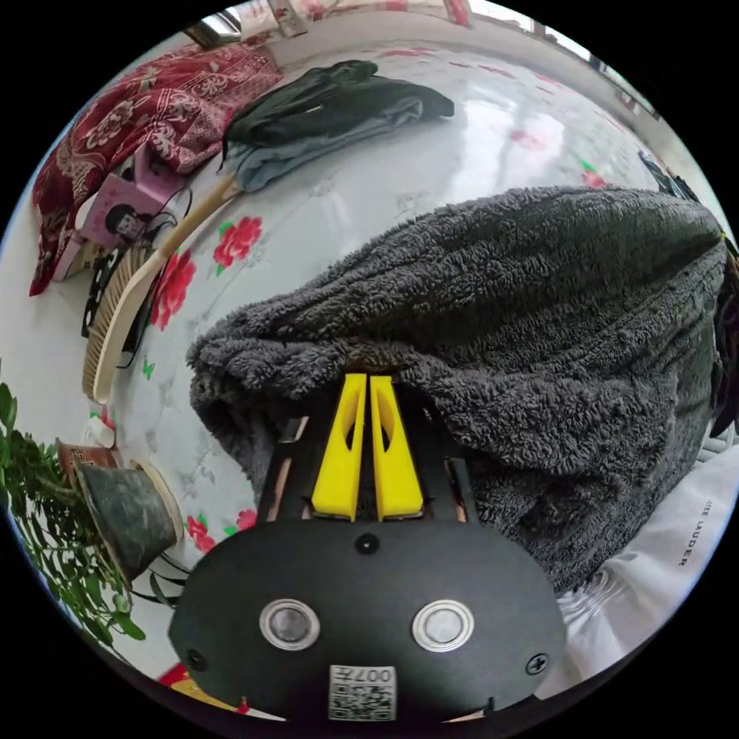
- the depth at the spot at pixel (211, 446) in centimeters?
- About 22.8 cm.
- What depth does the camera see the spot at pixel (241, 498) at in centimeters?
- 22.1 cm or so.
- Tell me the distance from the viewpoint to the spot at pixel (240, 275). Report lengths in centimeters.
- It's roughly 22.2 cm from the lens.
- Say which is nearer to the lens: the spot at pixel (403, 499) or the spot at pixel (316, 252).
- The spot at pixel (403, 499) is the nearer one.
